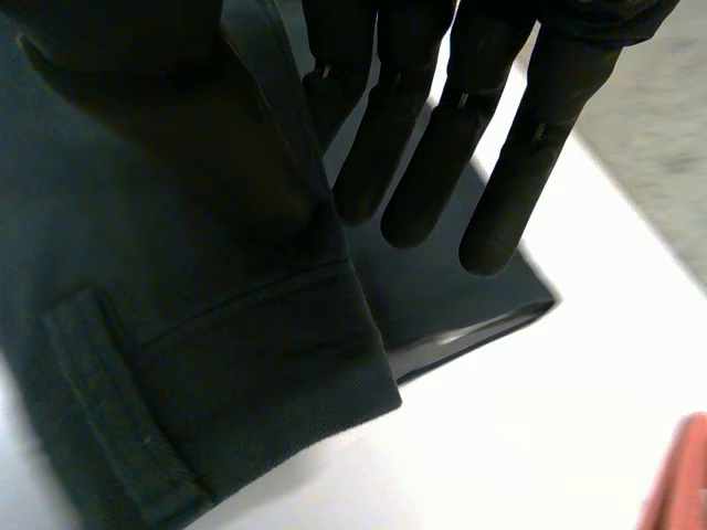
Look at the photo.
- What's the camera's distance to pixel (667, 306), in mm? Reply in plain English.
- The z-distance from the camera to pixel (667, 306) is 470 mm.
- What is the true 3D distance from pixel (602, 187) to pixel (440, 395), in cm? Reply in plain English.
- The straight-line distance between pixel (602, 187) and pixel (440, 395) is 38.6 cm.
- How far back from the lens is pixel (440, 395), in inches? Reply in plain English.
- Measured from the camera, pixel (440, 395) is 12.8 in away.
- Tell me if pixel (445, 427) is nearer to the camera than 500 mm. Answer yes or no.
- Yes
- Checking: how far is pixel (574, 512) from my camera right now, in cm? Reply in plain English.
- From the viewpoint of this photo, pixel (574, 512) is 31.9 cm away.
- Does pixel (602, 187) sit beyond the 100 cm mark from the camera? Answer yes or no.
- No
